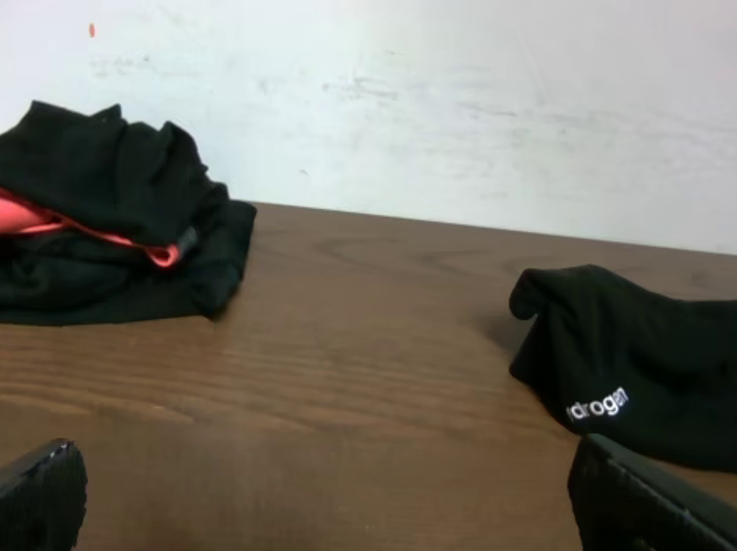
Prompt: From the point of view of a person staring straight into this camera, is the white logo located at (602, 407) toward their right or left?
Response: left

Prompt: If only the right half of the picture were blacked out, would the white logo located at (602, 407) be mostly blacked out too?
Response: yes

